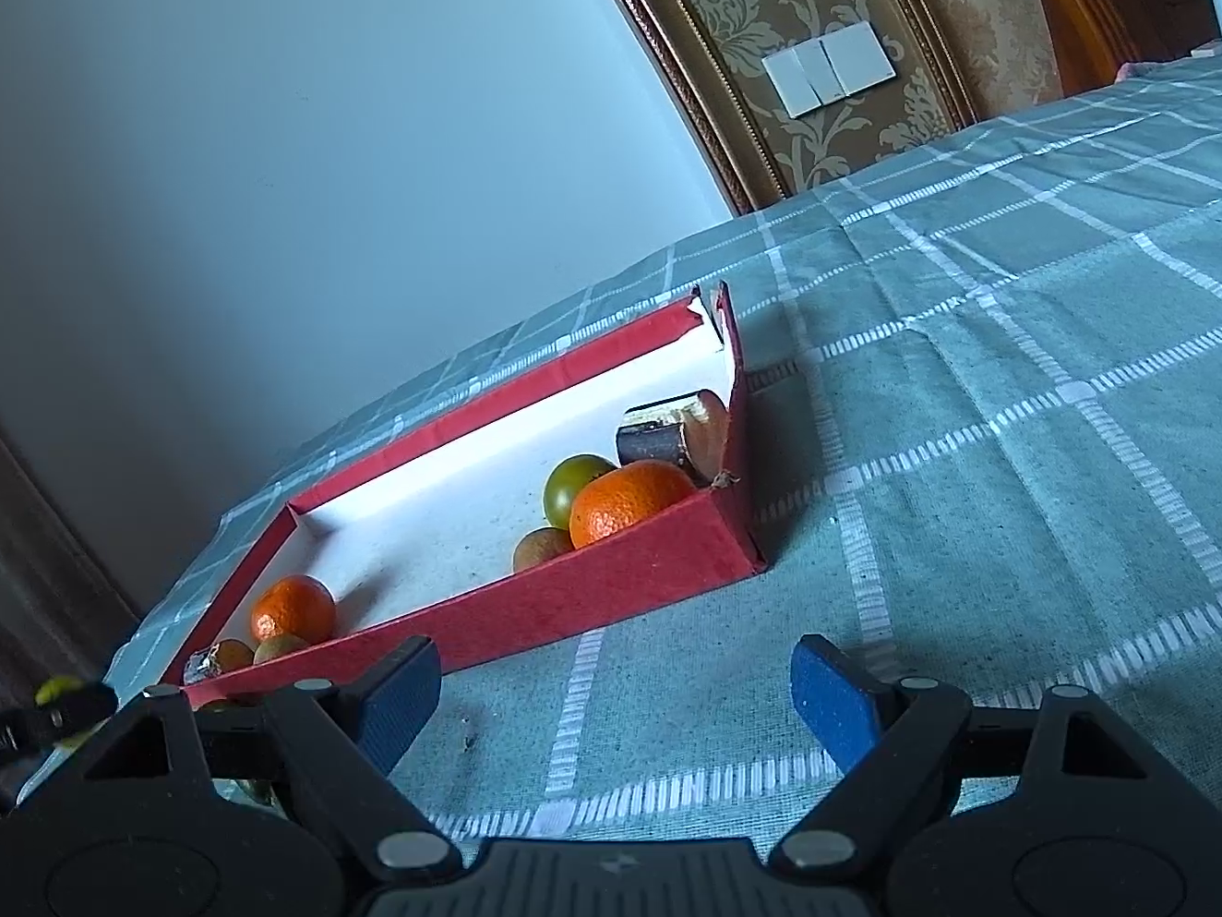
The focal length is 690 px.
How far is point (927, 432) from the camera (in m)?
0.219
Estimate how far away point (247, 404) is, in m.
0.944
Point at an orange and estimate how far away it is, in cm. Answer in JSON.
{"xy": [641, 488], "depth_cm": 21.0}
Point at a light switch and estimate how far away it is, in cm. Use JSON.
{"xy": [856, 55], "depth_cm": 74.6}
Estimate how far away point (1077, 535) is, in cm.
15.0
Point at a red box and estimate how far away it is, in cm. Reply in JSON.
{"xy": [411, 535], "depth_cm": 36.6}
